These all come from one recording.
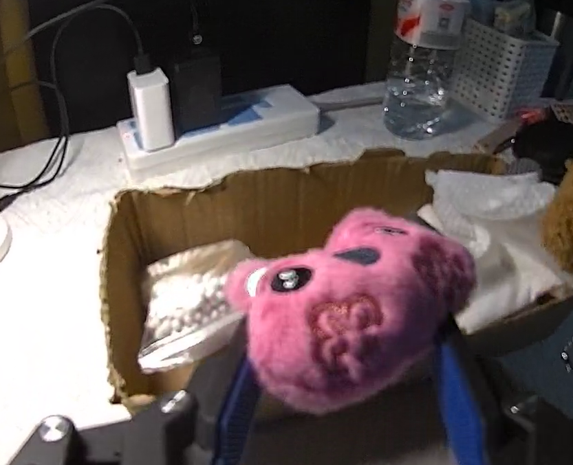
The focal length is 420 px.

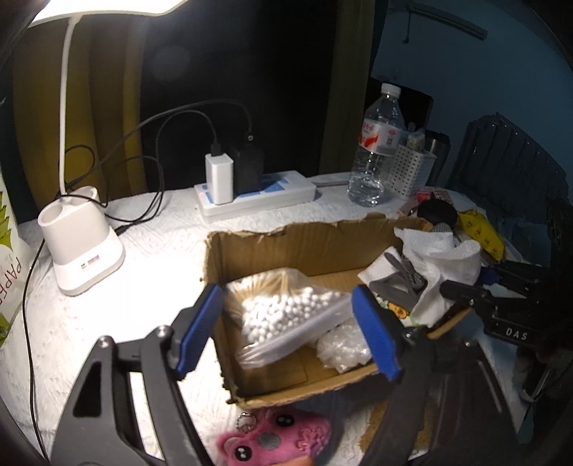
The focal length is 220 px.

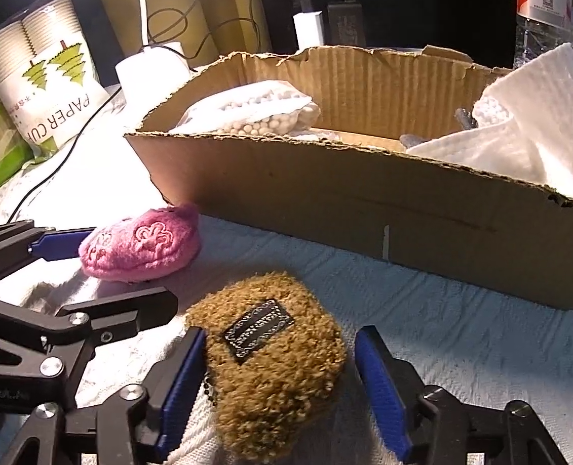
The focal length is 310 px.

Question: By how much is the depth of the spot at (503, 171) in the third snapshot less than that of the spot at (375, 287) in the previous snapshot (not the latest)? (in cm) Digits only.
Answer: 8.3

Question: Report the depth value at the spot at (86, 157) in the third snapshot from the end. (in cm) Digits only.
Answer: 36.7

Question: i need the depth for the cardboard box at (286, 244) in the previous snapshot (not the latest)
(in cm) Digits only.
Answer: 19.7

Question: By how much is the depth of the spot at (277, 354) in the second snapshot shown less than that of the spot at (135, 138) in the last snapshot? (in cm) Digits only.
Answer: 3.1

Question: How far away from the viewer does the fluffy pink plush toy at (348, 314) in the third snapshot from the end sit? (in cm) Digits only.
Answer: 9.7

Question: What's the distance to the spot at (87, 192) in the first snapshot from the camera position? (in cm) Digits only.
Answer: 33.1

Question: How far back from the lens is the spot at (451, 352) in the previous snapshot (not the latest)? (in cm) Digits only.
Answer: 5.8

